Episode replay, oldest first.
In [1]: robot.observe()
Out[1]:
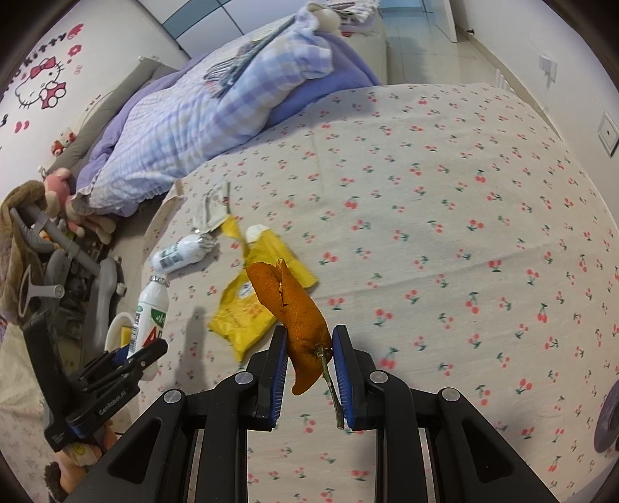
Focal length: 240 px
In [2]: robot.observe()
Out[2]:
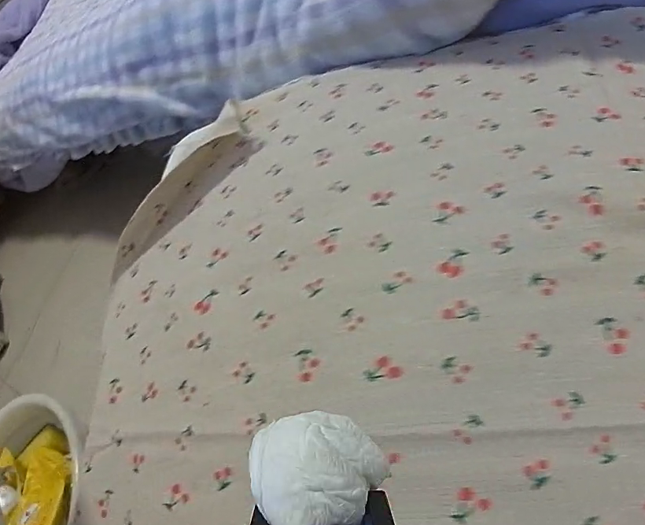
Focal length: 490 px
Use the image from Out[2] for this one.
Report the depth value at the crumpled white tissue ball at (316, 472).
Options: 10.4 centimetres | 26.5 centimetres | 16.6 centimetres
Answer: 10.4 centimetres
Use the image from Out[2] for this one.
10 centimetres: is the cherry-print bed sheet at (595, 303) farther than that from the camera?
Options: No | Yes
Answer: Yes
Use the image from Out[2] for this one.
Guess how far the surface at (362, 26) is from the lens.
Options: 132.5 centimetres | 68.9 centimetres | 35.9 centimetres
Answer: 35.9 centimetres
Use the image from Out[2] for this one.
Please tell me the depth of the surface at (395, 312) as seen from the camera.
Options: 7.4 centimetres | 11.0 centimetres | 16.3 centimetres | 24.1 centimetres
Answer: 24.1 centimetres
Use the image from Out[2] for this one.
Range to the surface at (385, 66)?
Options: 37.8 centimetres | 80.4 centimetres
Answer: 37.8 centimetres
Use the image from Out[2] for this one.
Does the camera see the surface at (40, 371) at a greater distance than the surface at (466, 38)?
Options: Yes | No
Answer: Yes
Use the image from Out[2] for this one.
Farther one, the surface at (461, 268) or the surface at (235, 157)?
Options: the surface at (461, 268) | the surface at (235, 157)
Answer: the surface at (235, 157)
